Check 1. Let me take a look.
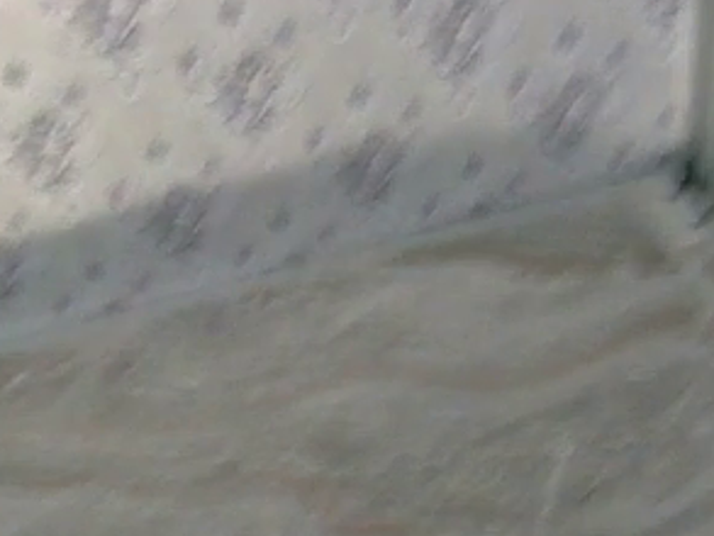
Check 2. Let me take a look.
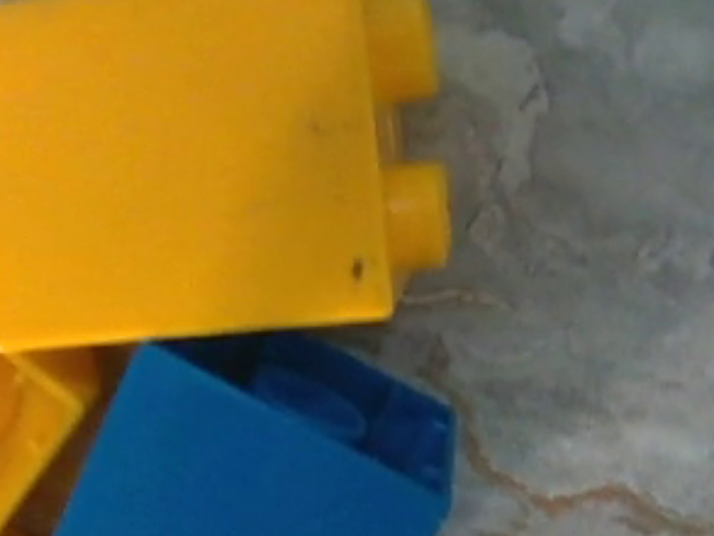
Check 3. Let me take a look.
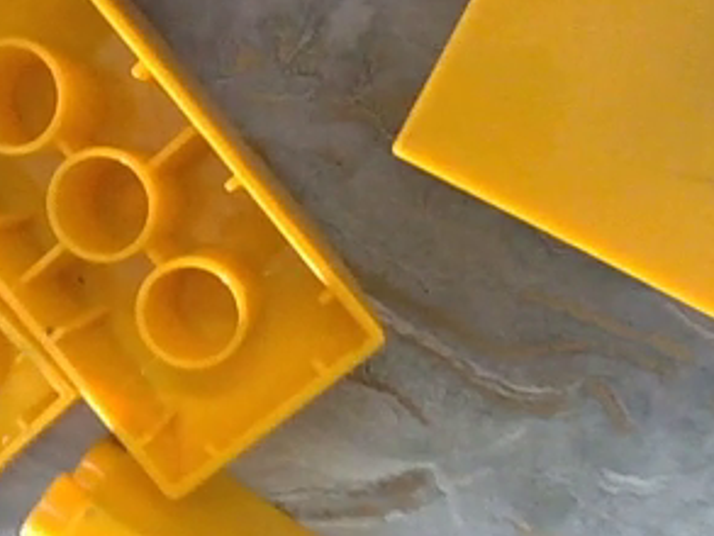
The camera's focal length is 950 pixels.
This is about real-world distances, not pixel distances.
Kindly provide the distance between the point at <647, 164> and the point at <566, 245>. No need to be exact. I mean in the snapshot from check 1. The distance is about 10 cm.
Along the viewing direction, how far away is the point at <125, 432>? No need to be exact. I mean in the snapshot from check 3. It's about 11 cm away.
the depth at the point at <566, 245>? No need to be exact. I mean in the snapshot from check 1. I'd say 54 cm.
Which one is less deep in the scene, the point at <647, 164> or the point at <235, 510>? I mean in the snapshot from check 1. Looks like the point at <235, 510>.
